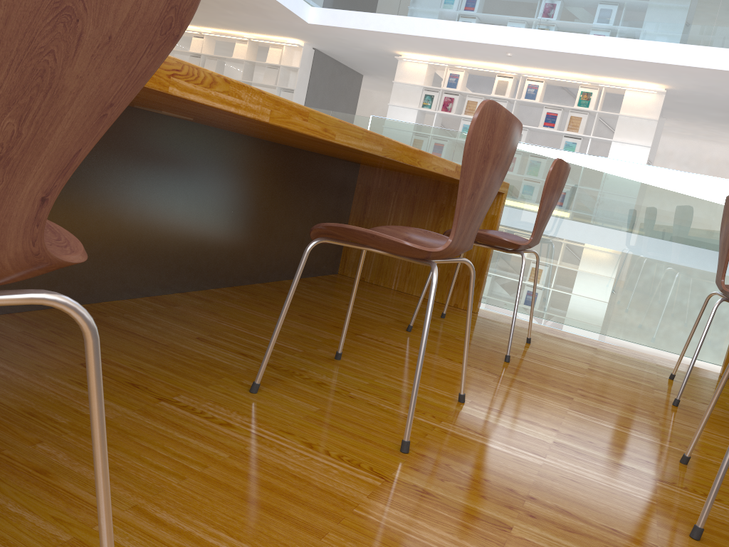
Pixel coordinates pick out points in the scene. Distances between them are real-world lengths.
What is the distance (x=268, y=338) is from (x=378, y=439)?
629 millimetres

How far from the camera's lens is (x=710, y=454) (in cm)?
161

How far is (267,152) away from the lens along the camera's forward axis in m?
2.36

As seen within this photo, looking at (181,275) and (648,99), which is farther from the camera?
(648,99)

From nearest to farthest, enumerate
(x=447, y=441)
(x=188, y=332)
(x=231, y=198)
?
(x=447, y=441) < (x=188, y=332) < (x=231, y=198)

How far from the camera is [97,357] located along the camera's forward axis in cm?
53

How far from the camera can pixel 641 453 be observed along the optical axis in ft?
4.95

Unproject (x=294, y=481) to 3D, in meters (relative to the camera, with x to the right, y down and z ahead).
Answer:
(-0.11, 0.34, 1.03)

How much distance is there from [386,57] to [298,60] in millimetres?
1551

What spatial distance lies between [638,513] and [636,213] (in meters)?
1.85

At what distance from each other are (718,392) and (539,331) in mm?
1353

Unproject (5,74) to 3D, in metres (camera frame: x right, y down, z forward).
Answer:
(-0.22, -0.12, 0.38)

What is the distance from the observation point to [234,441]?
113 cm

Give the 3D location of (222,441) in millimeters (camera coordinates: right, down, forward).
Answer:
(-251, 297, 1114)

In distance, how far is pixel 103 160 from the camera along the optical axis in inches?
66.3

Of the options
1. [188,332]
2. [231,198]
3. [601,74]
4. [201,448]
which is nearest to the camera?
[201,448]

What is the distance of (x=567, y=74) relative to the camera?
27.2ft

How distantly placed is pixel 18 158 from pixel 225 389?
1.00 metres

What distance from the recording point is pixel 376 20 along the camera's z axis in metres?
8.12

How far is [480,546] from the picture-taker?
954 millimetres

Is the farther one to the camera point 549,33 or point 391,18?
point 391,18

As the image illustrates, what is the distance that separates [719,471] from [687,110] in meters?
9.16

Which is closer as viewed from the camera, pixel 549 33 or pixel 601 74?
pixel 549 33
